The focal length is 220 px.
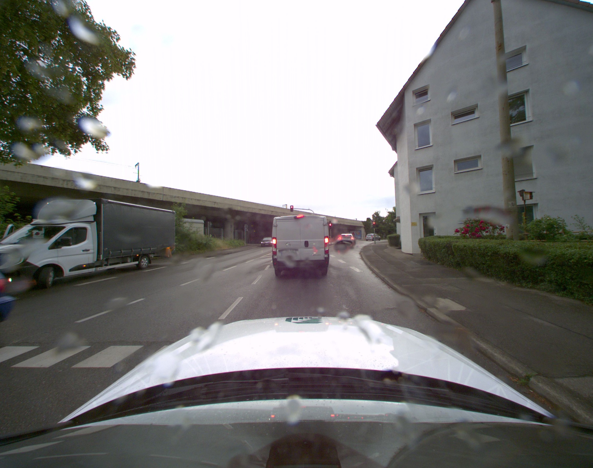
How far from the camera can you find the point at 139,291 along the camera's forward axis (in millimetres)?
6419

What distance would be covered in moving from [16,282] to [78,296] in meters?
2.71

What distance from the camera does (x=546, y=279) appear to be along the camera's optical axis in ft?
15.3

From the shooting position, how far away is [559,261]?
4313mm

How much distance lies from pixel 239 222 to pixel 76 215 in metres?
39.7

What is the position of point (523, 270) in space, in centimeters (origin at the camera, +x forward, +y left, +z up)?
(521, -524, -88)

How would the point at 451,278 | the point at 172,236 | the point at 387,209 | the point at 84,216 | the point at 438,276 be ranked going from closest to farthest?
the point at 451,278
the point at 438,276
the point at 84,216
the point at 172,236
the point at 387,209

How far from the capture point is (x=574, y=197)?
9566 millimetres

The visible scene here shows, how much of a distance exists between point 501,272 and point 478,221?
3.37 metres

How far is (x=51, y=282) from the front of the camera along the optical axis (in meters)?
4.41

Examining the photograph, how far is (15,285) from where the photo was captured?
3.70 metres

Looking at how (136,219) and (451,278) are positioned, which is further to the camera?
(136,219)

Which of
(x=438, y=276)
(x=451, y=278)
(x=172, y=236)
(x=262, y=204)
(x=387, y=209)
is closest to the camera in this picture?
(x=451, y=278)

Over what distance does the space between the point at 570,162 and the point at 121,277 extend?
64.0 feet

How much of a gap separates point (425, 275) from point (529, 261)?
2544 mm

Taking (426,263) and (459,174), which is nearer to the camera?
(426,263)

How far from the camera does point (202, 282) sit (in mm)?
7456

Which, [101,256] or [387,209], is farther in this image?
[387,209]

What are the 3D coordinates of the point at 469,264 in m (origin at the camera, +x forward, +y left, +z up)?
(7.13, -5.41, -1.00)

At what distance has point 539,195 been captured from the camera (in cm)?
1018

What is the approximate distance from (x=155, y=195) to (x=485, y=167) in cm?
3130

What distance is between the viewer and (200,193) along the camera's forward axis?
31.4 meters

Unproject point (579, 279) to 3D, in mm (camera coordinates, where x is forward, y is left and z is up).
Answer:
(4009, -5041, -830)
